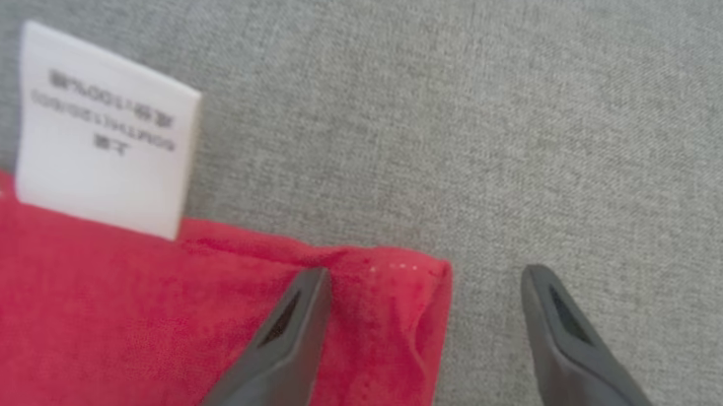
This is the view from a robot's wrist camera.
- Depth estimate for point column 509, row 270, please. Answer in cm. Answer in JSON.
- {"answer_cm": 10.5}
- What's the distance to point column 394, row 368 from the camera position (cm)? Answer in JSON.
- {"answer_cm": 9.4}
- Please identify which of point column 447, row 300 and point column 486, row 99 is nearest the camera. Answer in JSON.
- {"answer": "point column 447, row 300"}
